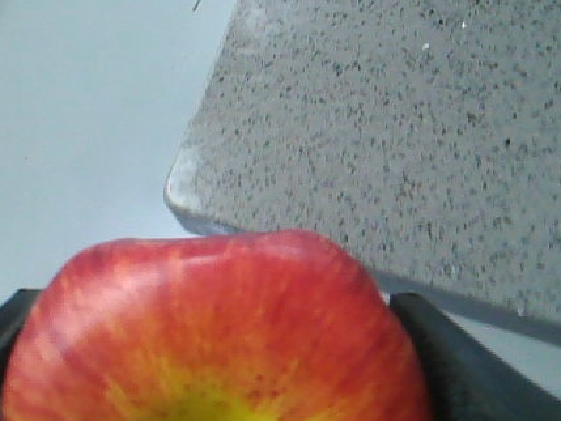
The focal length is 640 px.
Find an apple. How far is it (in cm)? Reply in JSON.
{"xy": [237, 373], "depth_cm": 8.8}
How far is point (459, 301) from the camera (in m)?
0.276
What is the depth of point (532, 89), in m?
0.303
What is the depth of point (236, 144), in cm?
31.5
